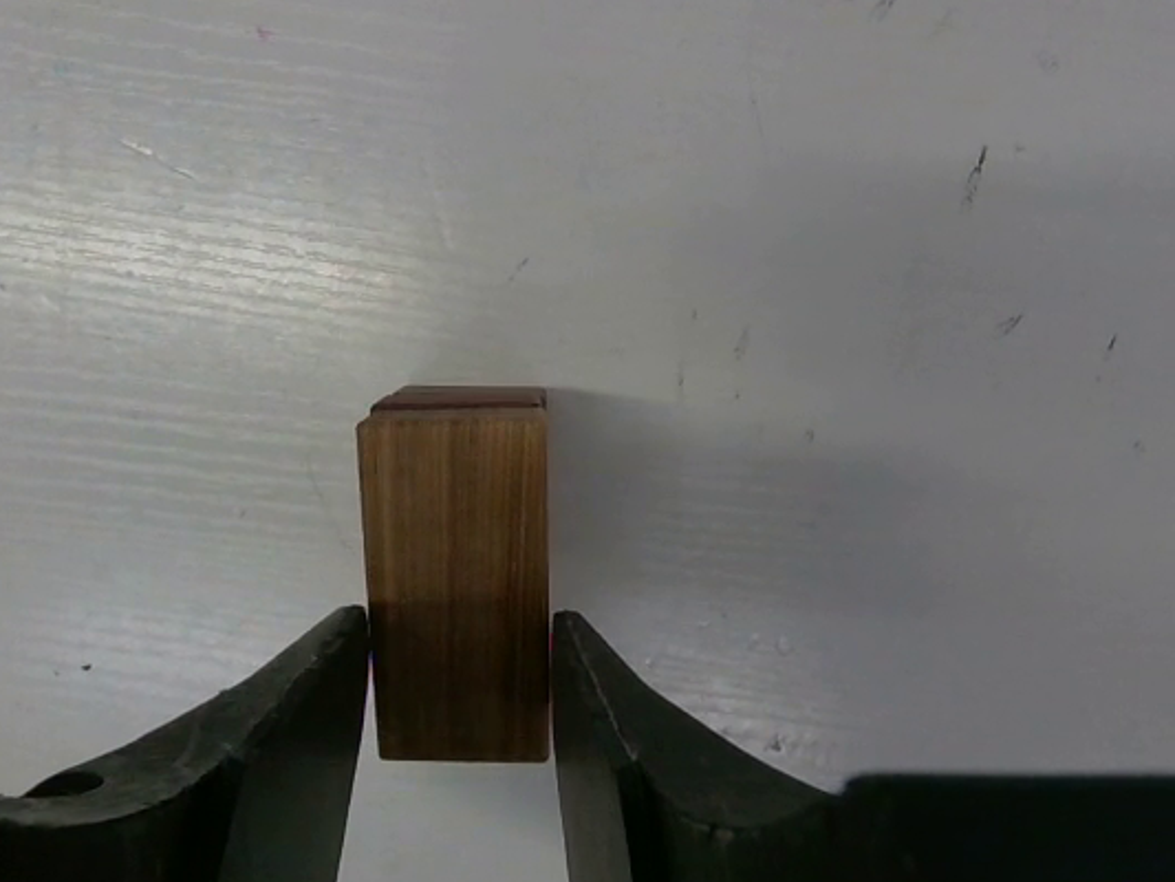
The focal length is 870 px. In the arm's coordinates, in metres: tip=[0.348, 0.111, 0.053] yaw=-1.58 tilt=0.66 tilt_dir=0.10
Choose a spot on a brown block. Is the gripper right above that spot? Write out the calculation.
Brown block: at (453, 459)
Going straight down, the gripper lands at: (455, 631)
Gap right in the image: about 0.001 m
Gap up in the image: about 0.031 m
Image right, in the arm's axes = (cos(yaw), sin(yaw)) = (cos(-1.58), sin(-1.58)) = (-0.009, -1.000)
Image up, in the arm's axes = (-sin(yaw), cos(yaw)) = (1.000, -0.009)
Move = gap right * image right + gap up * image up = 0.001 * (-0.009, -1.000) + 0.031 * (1.000, -0.009) = (0.031, -0.001) m
Target = tip + move = (0.348, 0.111) + (0.031, -0.001) = (0.379, 0.110) m
Distance to move = sqrt(0.031^2 + (-0.001)^2) = 0.031 m
Lined up (within 0.02 m)? 0.031 >= 0.02, so no
